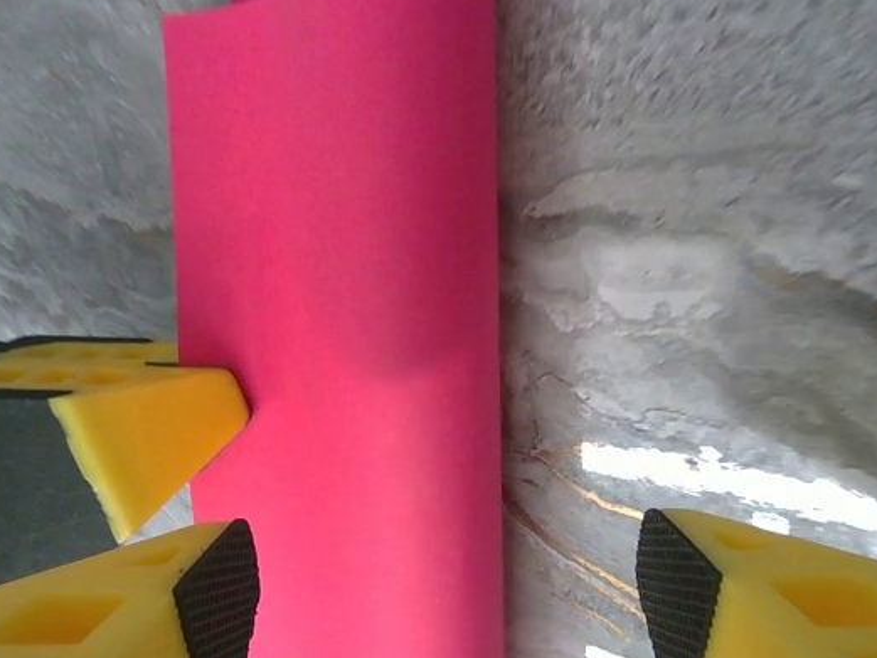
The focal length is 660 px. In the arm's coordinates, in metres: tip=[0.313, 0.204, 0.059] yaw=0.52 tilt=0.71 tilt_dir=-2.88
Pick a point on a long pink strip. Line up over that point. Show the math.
Long pink strip: pixel (332, 95)
Where the gripper would land: (592, 429)
Gap right in the image ≈ -0.041 m
Gap up in the image ≈ 0.063 m
Image right, in the arm's axes = (cos(yaw), sin(yaw)) = (cos(0.52), sin(0.52)) = (0.868, 0.497)
Image up, in the arm's axes = (-sin(yaw), cos(yaw)) = (-0.497, 0.868)
Move = gap right × image right + gap up × image up = -0.041 × (0.868, 0.497) + 0.063 × (-0.497, 0.868) = (-0.067, 0.034) m
New position = tip + move = (0.313, 0.204) + (-0.067, 0.034) = (0.246, 0.238) m
Length of the move = √((-0.067)² + 0.034²) = 0.075 m
Lined up before moving (within 0.02 m)? 0.075 ≥ 0.02, so no
